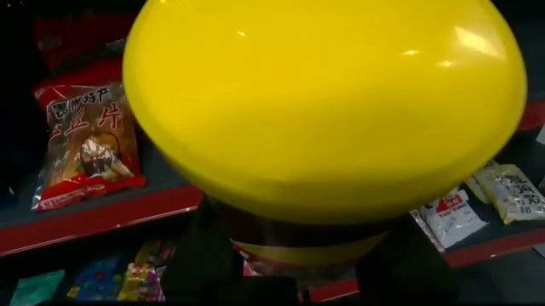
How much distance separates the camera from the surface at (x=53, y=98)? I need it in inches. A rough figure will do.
~19 in

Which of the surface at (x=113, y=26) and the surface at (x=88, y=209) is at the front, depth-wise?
the surface at (x=88, y=209)

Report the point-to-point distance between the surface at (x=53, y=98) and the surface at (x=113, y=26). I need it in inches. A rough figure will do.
~7 in

